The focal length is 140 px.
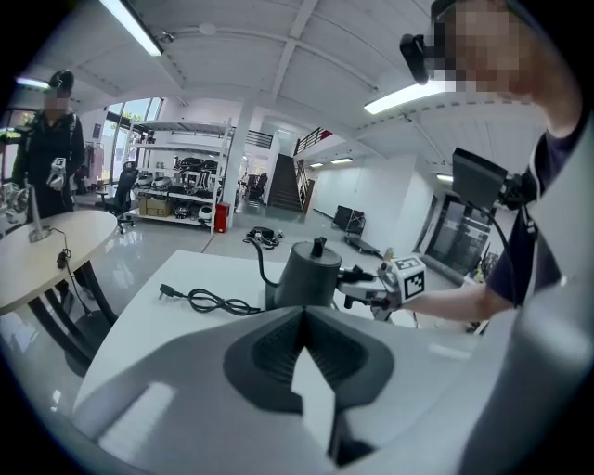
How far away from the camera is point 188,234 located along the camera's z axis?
6.583 ft

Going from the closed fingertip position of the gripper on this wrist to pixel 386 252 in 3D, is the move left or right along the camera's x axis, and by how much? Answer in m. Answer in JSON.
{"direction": "right", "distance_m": 2.148}

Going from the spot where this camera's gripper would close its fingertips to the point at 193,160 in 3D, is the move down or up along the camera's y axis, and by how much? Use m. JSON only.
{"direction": "up", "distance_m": 1.331}

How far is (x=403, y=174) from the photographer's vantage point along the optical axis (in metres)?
2.77

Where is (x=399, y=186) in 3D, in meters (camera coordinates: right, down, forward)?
(2.449, -1.253, 2.880)

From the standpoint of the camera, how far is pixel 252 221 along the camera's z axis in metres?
2.96

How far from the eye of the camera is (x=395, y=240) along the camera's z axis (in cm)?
311.9

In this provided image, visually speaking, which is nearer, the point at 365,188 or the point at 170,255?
the point at 170,255

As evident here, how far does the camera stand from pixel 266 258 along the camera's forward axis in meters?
2.01

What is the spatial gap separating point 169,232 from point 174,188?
76.1 centimetres

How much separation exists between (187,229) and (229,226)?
837 millimetres

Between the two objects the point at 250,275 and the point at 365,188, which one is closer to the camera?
the point at 250,275

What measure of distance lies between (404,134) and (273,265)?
11.180 feet

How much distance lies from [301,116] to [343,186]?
9.999ft

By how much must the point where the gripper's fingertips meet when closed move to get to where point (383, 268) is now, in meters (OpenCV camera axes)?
(0.195, 0.021, 0.193)

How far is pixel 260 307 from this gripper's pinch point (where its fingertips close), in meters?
0.26

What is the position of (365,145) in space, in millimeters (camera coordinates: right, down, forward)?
(1587, -2247, 2825)

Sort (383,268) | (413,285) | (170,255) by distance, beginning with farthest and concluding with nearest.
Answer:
(170,255) → (383,268) → (413,285)

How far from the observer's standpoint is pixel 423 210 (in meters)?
3.09

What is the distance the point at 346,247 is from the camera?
3.38m

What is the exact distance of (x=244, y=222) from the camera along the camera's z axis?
2.93m

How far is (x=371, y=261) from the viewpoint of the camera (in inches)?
115.75

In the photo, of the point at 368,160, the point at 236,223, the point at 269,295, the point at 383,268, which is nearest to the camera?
the point at 383,268

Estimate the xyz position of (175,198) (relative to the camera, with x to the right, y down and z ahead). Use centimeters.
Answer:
(-238.9, -75.6, 212.9)

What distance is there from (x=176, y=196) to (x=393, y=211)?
4537 mm

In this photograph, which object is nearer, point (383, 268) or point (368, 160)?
point (383, 268)

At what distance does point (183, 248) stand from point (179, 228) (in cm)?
76.1
